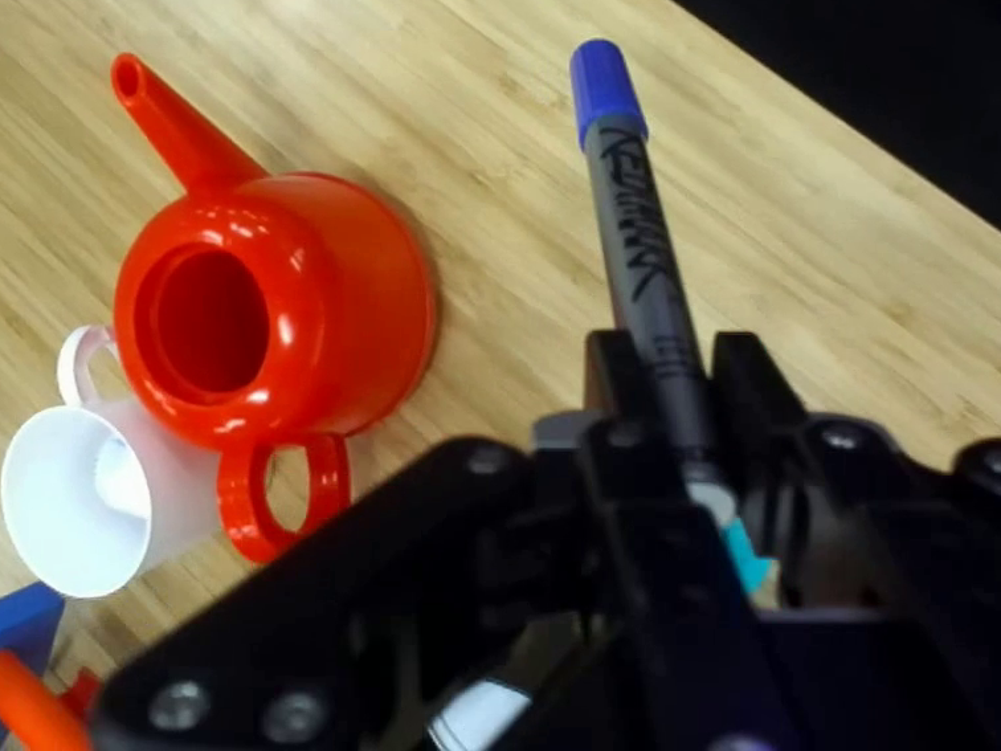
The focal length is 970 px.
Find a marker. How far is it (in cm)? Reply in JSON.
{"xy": [640, 208], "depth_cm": 19.1}
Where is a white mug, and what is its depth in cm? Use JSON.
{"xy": [78, 498], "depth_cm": 39.8}
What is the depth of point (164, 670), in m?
0.086
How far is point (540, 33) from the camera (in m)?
0.374
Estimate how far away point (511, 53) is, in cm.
37.9
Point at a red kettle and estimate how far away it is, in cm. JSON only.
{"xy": [367, 307], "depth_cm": 34.0}
